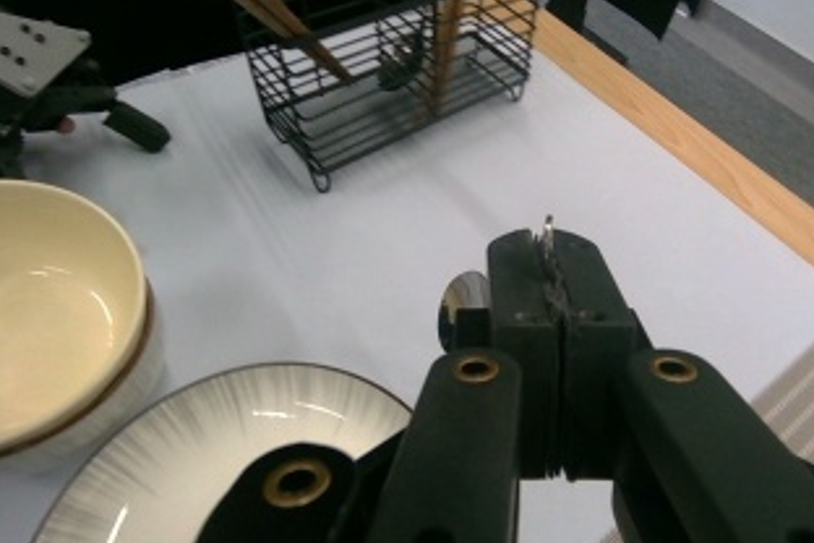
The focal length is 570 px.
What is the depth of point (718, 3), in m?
1.78
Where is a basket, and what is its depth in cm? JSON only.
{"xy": [429, 43], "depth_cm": 43.8}
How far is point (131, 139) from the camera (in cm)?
41.0
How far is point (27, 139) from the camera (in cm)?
41.8
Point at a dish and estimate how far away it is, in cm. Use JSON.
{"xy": [136, 502], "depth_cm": 26.0}
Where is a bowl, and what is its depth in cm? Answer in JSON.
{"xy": [48, 356], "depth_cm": 27.8}
